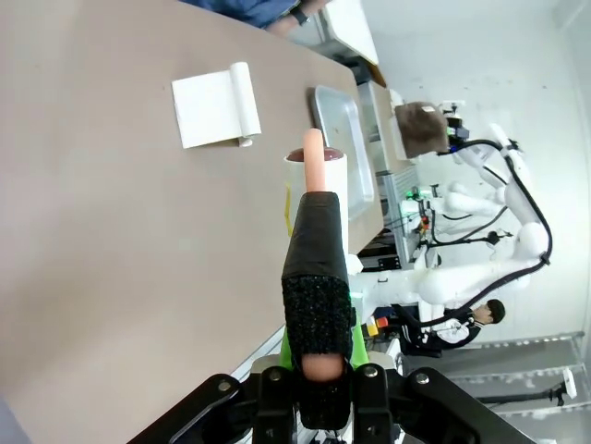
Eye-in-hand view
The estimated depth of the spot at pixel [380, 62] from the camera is three hundred forty-three centimetres.
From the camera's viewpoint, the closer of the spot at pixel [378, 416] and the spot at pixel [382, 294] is the spot at pixel [378, 416].
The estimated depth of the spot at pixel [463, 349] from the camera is three hundred eighty-five centimetres.
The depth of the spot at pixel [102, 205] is thirty-four centimetres.
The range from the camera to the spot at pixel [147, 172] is thirty-nine centimetres.
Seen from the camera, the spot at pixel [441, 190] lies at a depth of two hundred ninety-two centimetres.
